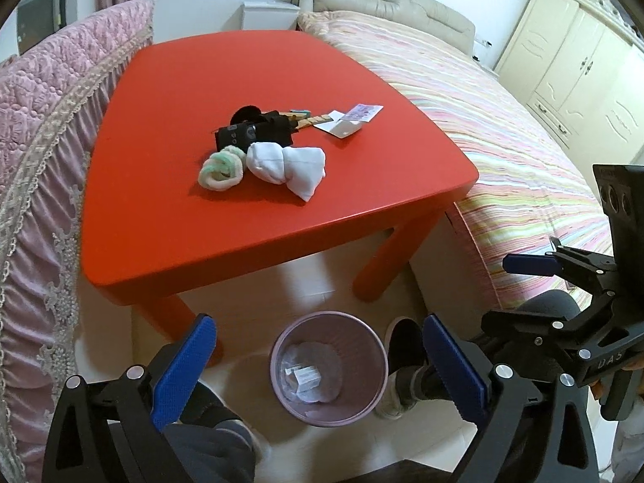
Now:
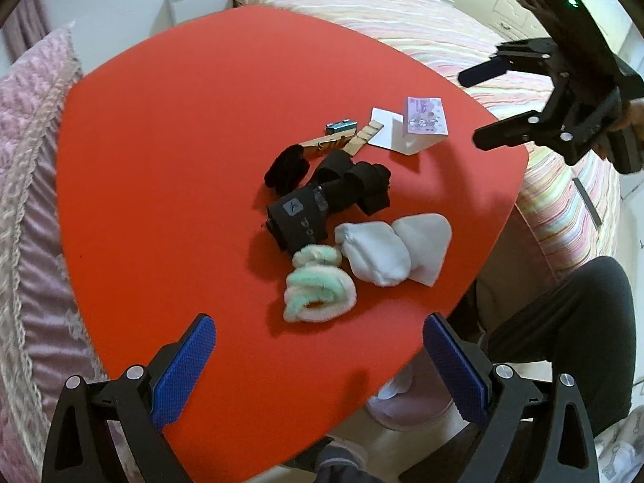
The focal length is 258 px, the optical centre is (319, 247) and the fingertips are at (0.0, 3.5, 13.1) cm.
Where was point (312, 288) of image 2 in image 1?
[217, 161]
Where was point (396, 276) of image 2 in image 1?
[273, 173]
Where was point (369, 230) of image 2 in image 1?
[265, 144]
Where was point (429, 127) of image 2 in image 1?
[358, 117]
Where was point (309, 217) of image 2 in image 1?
[237, 134]
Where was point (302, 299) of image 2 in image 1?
[210, 167]
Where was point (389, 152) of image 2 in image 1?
[326, 133]
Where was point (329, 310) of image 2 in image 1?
[224, 182]
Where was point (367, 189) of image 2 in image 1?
[277, 127]
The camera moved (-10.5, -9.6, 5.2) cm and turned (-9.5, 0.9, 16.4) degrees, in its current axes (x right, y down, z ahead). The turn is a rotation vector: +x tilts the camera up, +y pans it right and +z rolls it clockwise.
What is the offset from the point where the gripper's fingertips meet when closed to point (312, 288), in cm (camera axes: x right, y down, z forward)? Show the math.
In image 1: (217, 161)
Lens distortion: significant, but it mostly cancels in the depth
Corrected for the turn = (217, 161) rotated by (9.5, -0.9, -16.4) degrees = (178, 146)
Shift in y = 146 − 288 = -142 px
Pixels from centre = 146 − 247 = -101 px
Depth = (focal length × move down − pixels from centre × move ahead) / shift = (258 × (-9.6) − (-101) × 5.2) / (-142) = (-2476.8 − (-525.2)) / (-142) = -1951.6 / (-142) = 13.7 cm
Right of the camera = (x − centre x) × depth / focal length = (312 − 319) × 13.7 / 258 = -0.4 cm
Down from the camera = (y − centre y) × depth / focal length = (288 − 247) × 13.7 / 258 = 2.2 cm
From the fingertips = (right, down, depth) − fingertips = (-0.4, 2.2, 13.7) − (0.0, 3.5, 13.1) = (-0.4, -1.3, 0.6) cm
Between the fingers? maybe
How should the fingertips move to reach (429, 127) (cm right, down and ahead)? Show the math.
In image 1: (358, 117)
Lens distortion: too large to triangulate
Estimated depth ≈ 19.1 cm
Right of the camera ≈ 9.5 cm
Down from the camera ≈ -10.4 cm
From the fingertips = (right, down, depth) − fingertips = (9.5, -10.4, 19.1) − (0.0, 3.5, 13.1) = (9.5, -13.9, 6.0) cm
Between the fingers? no
